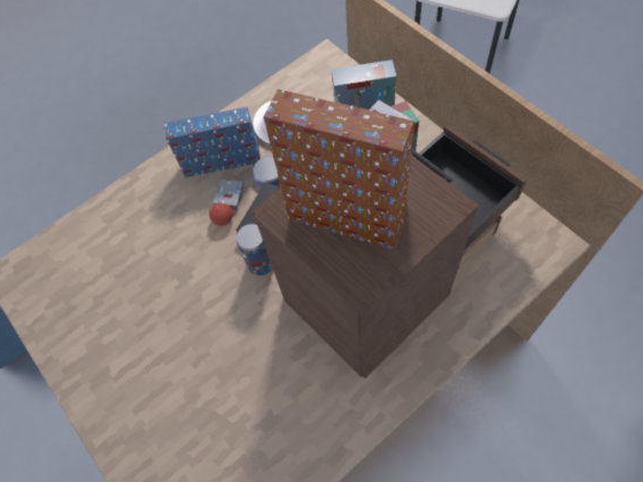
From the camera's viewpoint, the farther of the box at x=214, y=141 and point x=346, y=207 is the box at x=214, y=141.
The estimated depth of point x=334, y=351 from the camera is 1.34 m.
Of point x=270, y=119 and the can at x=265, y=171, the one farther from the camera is the can at x=265, y=171.
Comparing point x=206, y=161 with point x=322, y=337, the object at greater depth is point x=206, y=161.
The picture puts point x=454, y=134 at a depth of 1.37 m.
